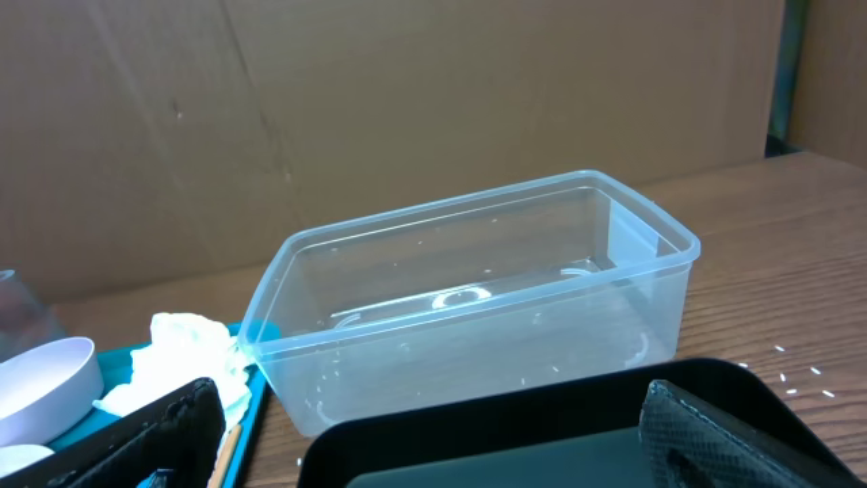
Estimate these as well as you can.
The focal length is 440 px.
What is the depth gap between the gripper fingertips and the small pale round bowl at (37, 408), along the approach direction only? Round it. Reply in plain English. Along the tool axis, the small pale round bowl at (37, 408) sits beyond the tool tip by 8in.
With respect to the gripper, is the small pale round bowl at (37, 408) located on the left or on the right? Reply in plain English. To center on the small pale round bowl at (37, 408), the arm must translate left.
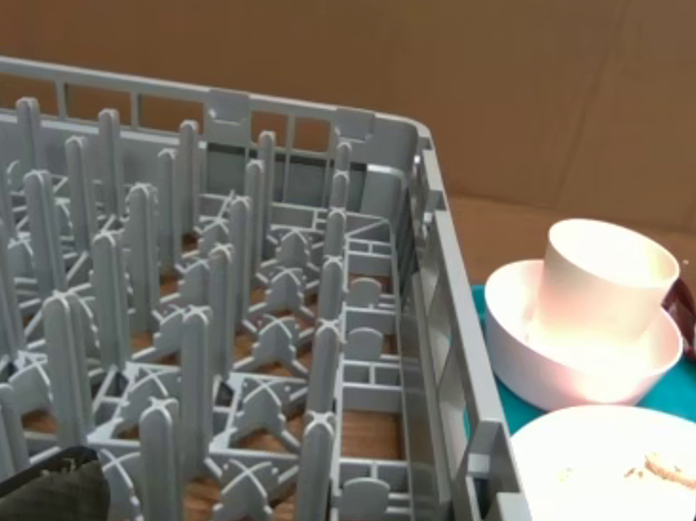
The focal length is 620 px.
What is the depth gap between the gripper fingertips and the plate at (613, 512), along the approach direction only? Round it. Reply in plain English. Along the tool axis, the plate at (613, 512) sits beyond the tool tip by 6in.
With respect to the gripper, is the teal tray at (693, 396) located on the left or on the right? Reply in plain English. To center on the teal tray, the arm must translate right.
